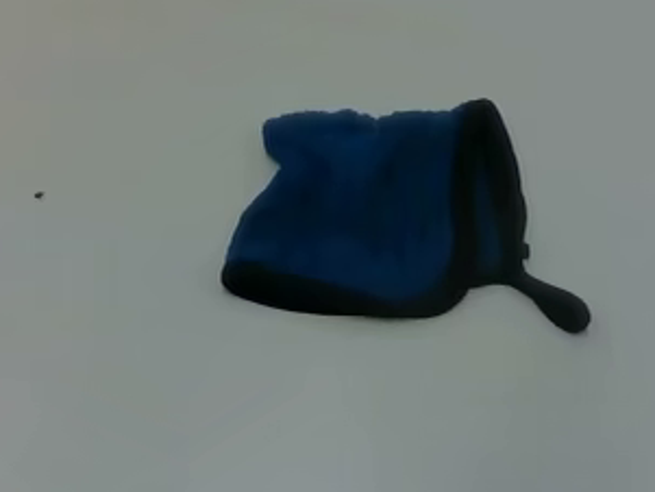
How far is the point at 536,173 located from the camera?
0.603m

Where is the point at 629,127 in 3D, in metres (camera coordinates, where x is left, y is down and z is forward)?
(-0.139, -0.054, 0.619)

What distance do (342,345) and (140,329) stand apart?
3.35 inches

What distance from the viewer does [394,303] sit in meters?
0.554

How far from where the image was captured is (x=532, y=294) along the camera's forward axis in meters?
0.562

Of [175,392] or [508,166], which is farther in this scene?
[508,166]

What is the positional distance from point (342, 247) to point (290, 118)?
78mm

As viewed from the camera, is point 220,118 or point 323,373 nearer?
point 323,373

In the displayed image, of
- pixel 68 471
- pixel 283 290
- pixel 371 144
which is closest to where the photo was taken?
pixel 68 471

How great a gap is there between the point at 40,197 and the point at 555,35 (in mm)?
259

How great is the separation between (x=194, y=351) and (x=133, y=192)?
0.296 ft

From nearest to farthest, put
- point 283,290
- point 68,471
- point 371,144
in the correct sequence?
point 68,471 → point 283,290 → point 371,144

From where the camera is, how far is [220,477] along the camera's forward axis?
511 mm

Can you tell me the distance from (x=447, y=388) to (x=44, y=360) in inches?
6.53

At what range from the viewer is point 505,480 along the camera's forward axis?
511 mm

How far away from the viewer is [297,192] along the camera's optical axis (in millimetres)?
589

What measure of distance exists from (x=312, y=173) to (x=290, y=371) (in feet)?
0.326

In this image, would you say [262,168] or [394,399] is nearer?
[394,399]

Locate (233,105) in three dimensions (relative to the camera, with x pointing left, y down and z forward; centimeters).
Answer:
(4.4, -6.6, 62.8)

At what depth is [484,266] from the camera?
0.568 m

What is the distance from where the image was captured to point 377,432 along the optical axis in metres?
0.523

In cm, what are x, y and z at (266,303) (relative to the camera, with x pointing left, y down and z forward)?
(2.6, 2.4, 56.0)

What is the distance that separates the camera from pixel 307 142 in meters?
0.600
